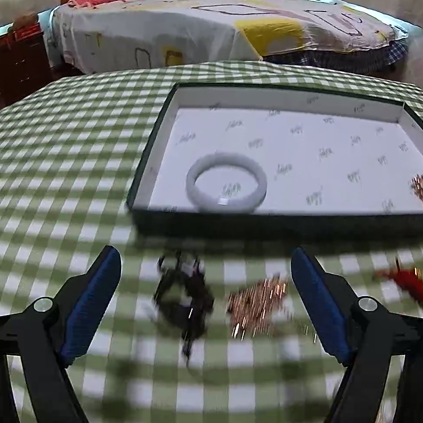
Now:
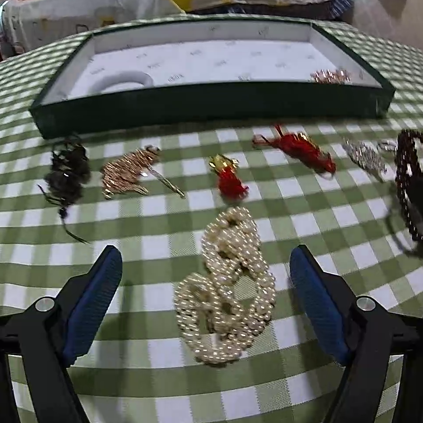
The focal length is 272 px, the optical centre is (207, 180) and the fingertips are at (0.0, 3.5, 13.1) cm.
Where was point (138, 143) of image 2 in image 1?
[262, 267]
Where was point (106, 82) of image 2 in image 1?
[205, 163]
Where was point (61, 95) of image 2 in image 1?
[152, 173]
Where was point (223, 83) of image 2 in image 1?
[352, 215]
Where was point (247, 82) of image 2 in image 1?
[373, 215]
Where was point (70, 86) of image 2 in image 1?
[160, 158]
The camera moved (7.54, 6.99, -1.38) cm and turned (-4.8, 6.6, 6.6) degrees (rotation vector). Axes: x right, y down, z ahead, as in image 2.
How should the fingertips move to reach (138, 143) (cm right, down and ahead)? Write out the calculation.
In image 1: (262, 267)
Lens distortion: small
With the camera's turn undone = (262, 267) rotated by (4.8, -6.6, -6.6) degrees = (237, 236)
Disparity in x = 237 - 138 = 99 px
Pixels from centre = 237 - 207 = 30 px
Depth = (focal length * move right - pixels from centre * move ahead) / disparity = (272 * 7.54 - 30 * (-1.38)) / 99 = (2050.88 - (-41.4)) / 99 = 2092.28 / 99 = 21.1 cm
Right of the camera: about -5.5 cm
Down from the camera: about -3.0 cm
From the fingertips = (right, down, depth) - fingertips = (-5.5, -3.0, 21.1) - (0.0, 3.5, 13.1) = (-5.5, -6.5, 8.0) cm
Between the fingers? no
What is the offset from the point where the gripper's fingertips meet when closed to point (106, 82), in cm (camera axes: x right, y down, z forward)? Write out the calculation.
In image 1: (205, 163)
Lens distortion: too large to triangulate
Depth: about 26.1 cm
Right of the camera: about -10.7 cm
Down from the camera: about -10.5 cm
From the fingertips = (right, down, depth) - fingertips = (-10.7, -10.5, 26.1) - (0.0, 3.5, 13.1) = (-10.7, -14.0, 13.0) cm
Between the fingers? no
